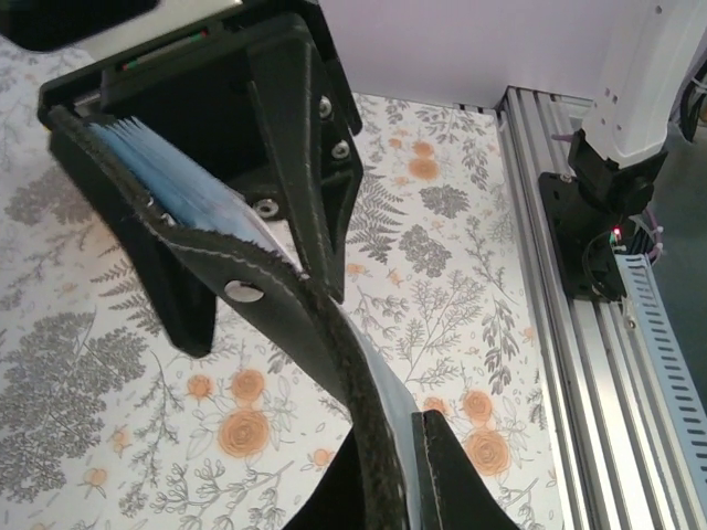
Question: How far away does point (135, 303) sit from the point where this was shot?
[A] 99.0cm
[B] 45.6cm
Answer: B

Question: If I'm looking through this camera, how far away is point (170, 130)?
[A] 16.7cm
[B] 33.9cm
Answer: A

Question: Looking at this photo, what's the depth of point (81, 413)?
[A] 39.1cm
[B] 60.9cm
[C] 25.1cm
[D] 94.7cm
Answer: A

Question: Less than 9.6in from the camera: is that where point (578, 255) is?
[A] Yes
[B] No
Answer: B

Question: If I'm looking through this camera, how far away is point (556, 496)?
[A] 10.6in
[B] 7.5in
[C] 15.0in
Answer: C

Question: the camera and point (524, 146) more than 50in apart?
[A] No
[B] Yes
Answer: A

